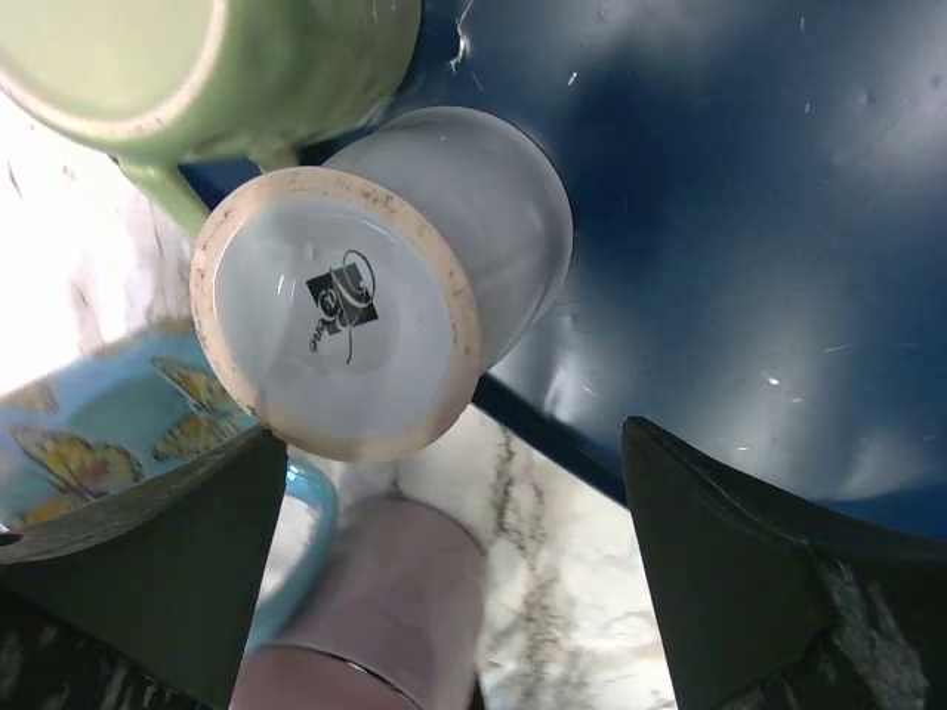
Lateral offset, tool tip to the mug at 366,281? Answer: Left by 0.017 m
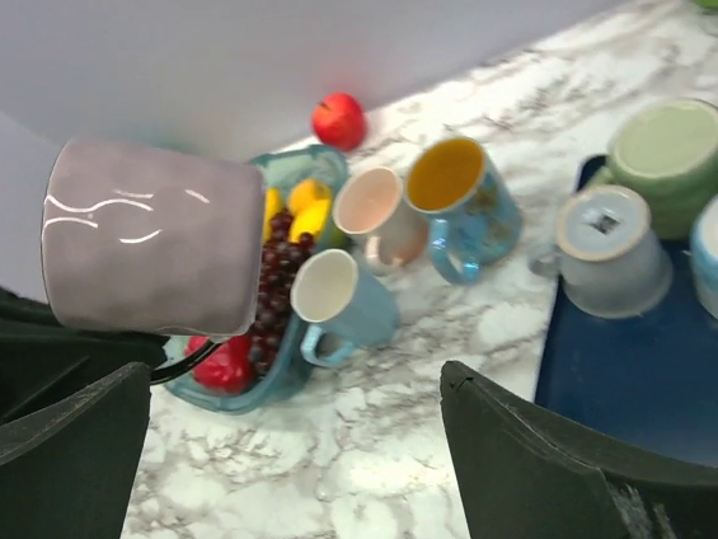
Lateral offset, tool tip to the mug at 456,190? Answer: Right by 0.143 m
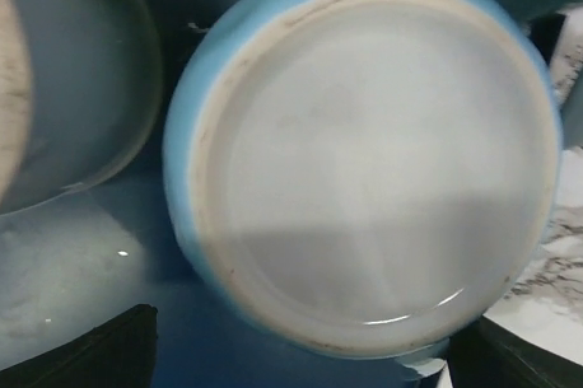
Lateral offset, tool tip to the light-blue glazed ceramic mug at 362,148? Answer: Right by 0.014 m
